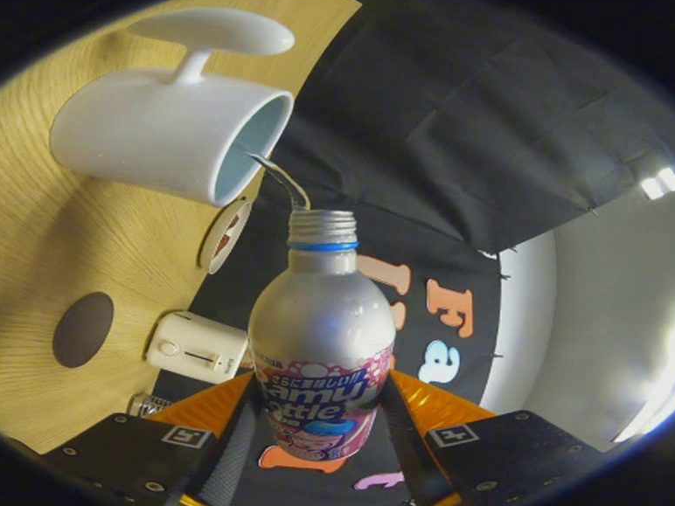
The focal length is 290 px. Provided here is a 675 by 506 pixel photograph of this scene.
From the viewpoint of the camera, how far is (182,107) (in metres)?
0.08

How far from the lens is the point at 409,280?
92.5 cm

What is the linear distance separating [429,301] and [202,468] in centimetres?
95.4

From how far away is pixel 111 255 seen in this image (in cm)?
18.1

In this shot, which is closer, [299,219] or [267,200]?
[299,219]

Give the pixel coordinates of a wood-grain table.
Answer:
[0, 235]

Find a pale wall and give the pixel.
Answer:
(612, 296)

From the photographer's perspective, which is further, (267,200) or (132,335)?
(267,200)

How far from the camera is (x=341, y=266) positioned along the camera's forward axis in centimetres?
10.8

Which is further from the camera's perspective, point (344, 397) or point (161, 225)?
point (161, 225)

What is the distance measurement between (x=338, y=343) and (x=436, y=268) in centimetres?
96.0

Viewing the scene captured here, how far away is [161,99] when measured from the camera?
77 millimetres

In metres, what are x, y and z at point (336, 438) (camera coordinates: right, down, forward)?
(0.001, 0.099, 0.108)

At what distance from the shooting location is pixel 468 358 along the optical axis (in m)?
0.93

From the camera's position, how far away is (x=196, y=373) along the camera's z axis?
0.38 m

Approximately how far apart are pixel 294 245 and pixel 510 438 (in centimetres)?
11.3

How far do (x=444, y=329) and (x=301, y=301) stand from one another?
0.95 m

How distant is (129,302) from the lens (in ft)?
0.84

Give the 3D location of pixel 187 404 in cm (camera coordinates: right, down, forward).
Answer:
(-6.2, 7.2, 9.1)
